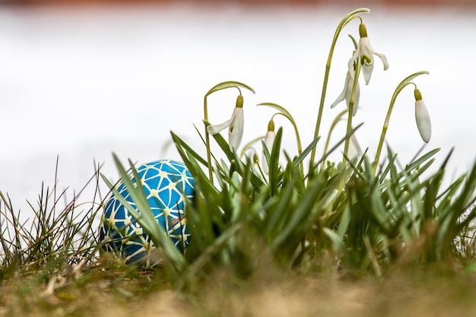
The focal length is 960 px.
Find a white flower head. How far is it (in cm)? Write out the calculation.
Pixel: (366, 55)
Opposite edges: (360, 23), (368, 84)
Apparent span = √((368 − 360)² + (84 − 23)²) = 62 px
Physical span ≈ 2.9 cm
Depth = focal length × physical span / apparent span = 960 × 2.9 / 62 = 44.9 cm
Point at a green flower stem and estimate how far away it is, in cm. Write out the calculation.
Pixel: (326, 74)
Opposite edges: (309, 173), (350, 12)
Apparent span = √((350 − 309)² + (173 − 12)²) = 166 px
Physical span ≈ 8.3 cm
Depth = focal length × physical span / apparent span = 960 × 8.3 / 166 = 48.0 cm
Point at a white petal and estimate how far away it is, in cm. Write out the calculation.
Pixel: (350, 91)
Opposite edges: (347, 71), (354, 115)
Apparent span = √((354 − 347)² + (115 − 71)²) = 45 px
Physical span ≈ 2.2 cm
Depth = focal length × physical span / apparent span = 960 × 2.2 / 45 = 46.9 cm
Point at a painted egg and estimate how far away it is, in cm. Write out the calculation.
Pixel: (163, 207)
Opposite edges: (118, 253), (185, 166)
Apparent span = √((185 − 118)² + (253 − 166)²) = 110 px
Physical span ≈ 5.4 cm
Depth = focal length × physical span / apparent span = 960 × 5.4 / 110 = 47.1 cm
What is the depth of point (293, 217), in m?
0.406
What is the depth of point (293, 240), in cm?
41.3
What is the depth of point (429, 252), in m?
0.413
